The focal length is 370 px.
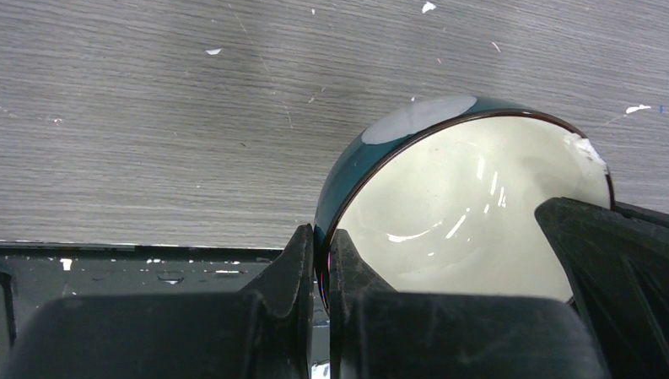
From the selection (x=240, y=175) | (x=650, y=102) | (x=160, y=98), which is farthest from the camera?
(x=650, y=102)

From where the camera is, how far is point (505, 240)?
0.564ft

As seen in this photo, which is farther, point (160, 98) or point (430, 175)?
point (160, 98)

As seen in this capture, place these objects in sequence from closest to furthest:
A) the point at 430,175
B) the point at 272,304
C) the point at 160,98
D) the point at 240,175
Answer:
1. the point at 272,304
2. the point at 430,175
3. the point at 160,98
4. the point at 240,175

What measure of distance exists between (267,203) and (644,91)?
350mm

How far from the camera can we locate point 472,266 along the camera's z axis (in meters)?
0.18

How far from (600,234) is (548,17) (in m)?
0.22

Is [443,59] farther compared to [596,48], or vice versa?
[596,48]

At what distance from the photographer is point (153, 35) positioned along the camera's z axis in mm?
218

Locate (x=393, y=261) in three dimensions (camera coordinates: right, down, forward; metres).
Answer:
(0.028, 0.034, 0.172)

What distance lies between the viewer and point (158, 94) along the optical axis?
228 millimetres

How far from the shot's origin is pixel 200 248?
0.878 ft

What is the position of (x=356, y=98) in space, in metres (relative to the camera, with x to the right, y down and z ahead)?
(0.016, -0.066, 0.264)

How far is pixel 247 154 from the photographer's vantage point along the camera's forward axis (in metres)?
0.26

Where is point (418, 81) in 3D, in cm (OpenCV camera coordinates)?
(6.2, -8.0, 27.3)

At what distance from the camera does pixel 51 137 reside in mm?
219

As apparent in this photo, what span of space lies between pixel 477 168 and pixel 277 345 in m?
0.13

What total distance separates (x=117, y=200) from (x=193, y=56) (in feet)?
0.36

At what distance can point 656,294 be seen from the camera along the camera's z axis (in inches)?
4.64

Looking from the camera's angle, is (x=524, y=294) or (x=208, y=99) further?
(x=208, y=99)

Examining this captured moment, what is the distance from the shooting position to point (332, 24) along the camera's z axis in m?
0.24

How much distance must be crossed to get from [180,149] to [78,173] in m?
0.07

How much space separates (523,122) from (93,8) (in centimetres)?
23.3
